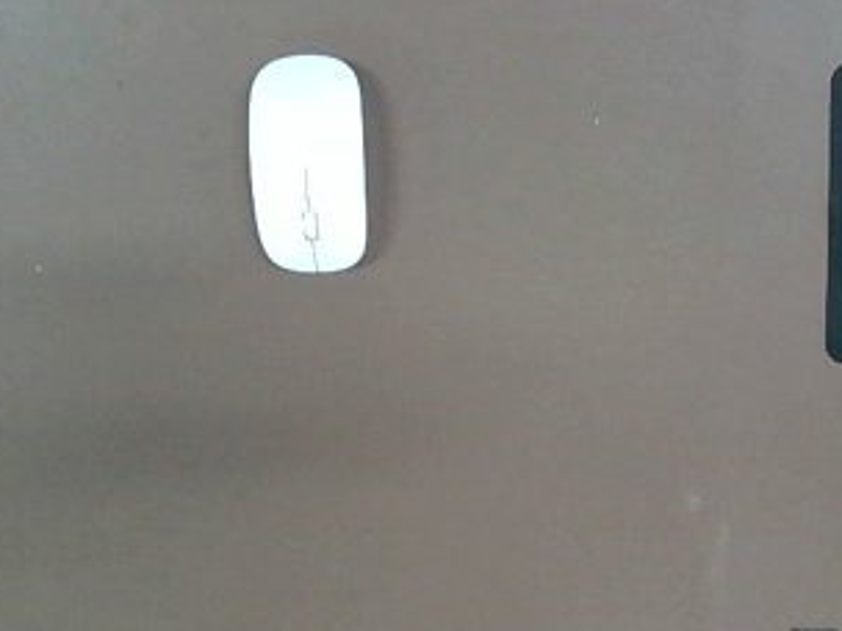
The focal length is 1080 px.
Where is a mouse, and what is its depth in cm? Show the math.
Location: (308, 150)
Edge pixels: (308, 53), (308, 272)
Apparent span = 272 - 53 = 219 px
True span ≈ 11.5 cm
Distance from the camera = focal length · true span / apparent span = 1080 · 11.5 / 219 = 56.7 cm
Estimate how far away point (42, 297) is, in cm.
57.5
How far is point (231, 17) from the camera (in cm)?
55.1
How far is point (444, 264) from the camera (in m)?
0.576
